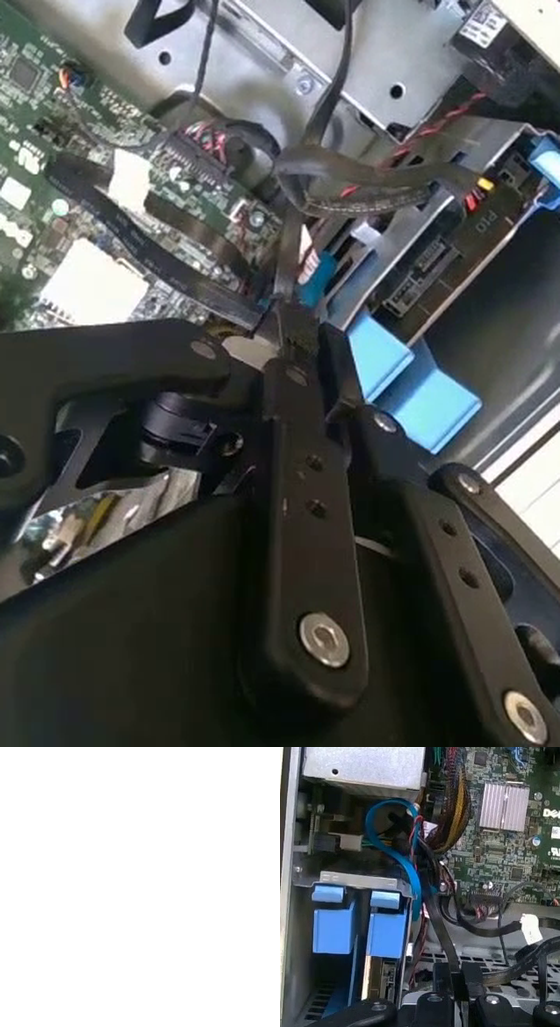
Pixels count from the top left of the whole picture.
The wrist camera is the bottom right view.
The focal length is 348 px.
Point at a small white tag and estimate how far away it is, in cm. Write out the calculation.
Position in the image: (529, 927)
Endpoints: (527, 914), (534, 943)
Size in the image = √((534 − 527)² + (943 − 914)²) = 30 px
Actual size ≈ 2.0 cm
Distance = focal length × actual size / size in the image = 348 × 2.0 / 30 = 23.2 cm
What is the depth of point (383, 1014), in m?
0.11
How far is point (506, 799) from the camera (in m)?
0.33
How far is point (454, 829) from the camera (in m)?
0.26
